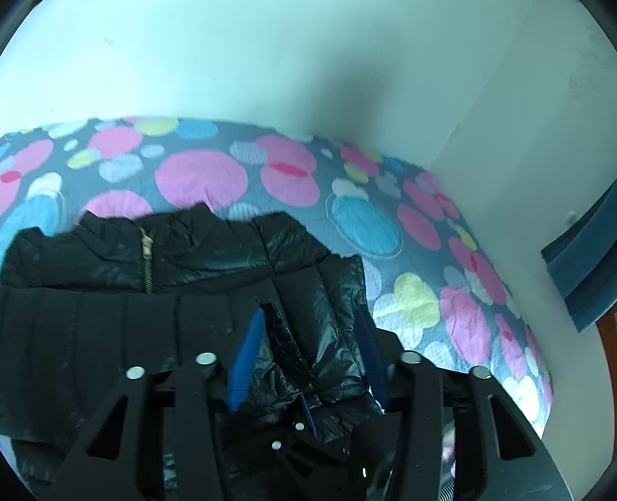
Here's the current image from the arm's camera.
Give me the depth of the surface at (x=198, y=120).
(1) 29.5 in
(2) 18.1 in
(2)
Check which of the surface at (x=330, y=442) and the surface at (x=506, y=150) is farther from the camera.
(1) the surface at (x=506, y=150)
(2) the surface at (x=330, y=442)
(1)
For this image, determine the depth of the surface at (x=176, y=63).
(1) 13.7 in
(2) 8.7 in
(1)
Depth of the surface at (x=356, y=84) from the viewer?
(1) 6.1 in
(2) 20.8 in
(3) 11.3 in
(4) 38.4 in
(2)
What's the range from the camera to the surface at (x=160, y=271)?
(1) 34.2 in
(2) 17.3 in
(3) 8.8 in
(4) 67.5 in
(3)
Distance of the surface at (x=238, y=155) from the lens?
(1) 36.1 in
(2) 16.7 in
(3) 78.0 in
(2)
